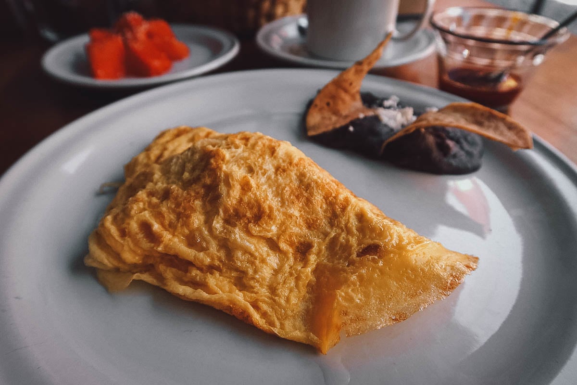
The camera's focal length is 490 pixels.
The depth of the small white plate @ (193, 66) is 0.380 metres.
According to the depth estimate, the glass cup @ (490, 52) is 0.331 metres from the camera.
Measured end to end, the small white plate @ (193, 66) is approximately 0.148 metres.
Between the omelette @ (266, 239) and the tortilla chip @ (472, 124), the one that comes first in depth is the omelette.
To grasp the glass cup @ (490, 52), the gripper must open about 0.089 metres.
